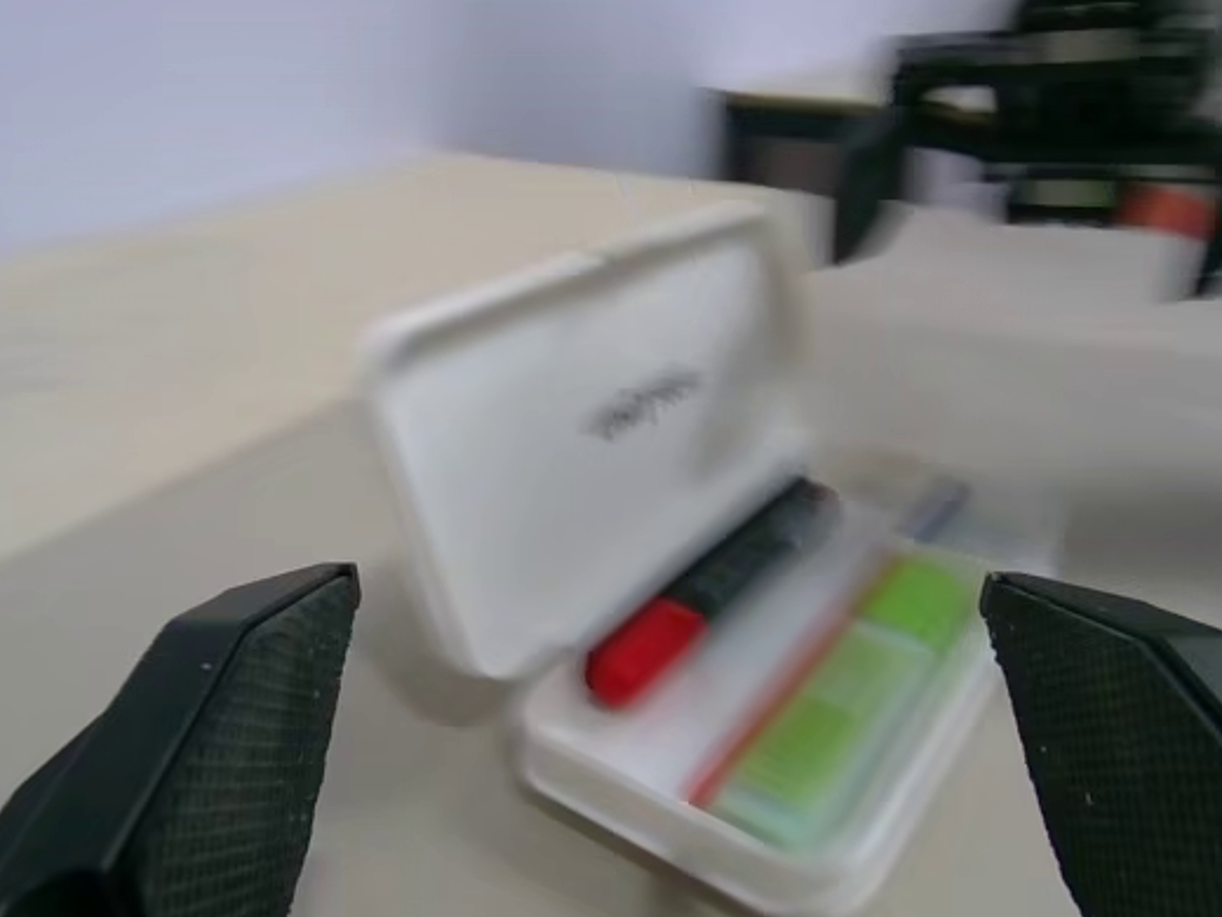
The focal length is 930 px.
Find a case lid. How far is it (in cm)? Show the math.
Pixel: (583, 415)
Endpoints: (549, 260), (657, 584)
Span in the image = √((657 - 549)² + (584 - 260)²) = 342 px
Actual span ≈ 9.0 cm
Depth = focal length × actual span / span in the image = 930 × 9.0 / 342 = 24.5 cm
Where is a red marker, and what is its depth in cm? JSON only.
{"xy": [652, 643], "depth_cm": 23.3}
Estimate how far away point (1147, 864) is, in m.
0.072
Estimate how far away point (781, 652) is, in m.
0.247
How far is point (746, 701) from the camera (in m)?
0.231
